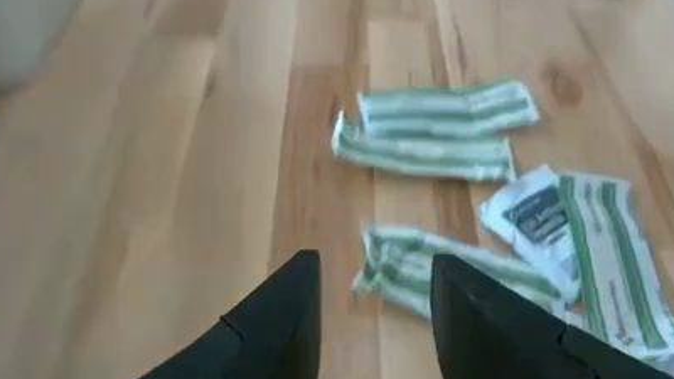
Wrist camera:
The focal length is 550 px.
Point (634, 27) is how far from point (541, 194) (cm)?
17.7cm
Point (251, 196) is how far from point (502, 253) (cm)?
11.2cm
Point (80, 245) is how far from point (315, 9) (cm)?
20.7cm
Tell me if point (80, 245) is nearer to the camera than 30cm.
Yes
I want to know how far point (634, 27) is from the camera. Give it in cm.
35.4cm
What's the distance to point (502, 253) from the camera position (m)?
0.232m
